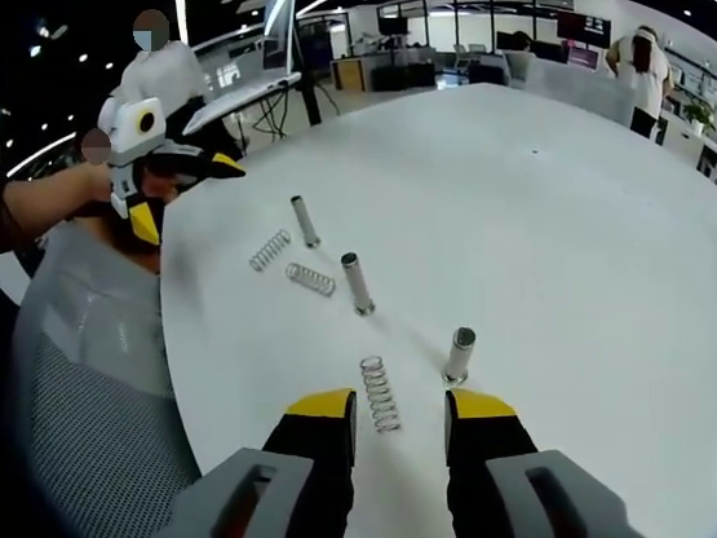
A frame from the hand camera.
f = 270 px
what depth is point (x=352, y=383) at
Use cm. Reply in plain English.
From the lens, point (x=352, y=383) is about 17.8 centimetres away.
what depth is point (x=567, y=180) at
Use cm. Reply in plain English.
From the lens, point (x=567, y=180) is about 29.9 centimetres away.
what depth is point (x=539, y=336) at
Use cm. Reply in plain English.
From the lens, point (x=539, y=336) is about 16.7 centimetres away.
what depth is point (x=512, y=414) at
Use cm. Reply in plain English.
From the lens, point (x=512, y=414) is about 7.3 centimetres away.
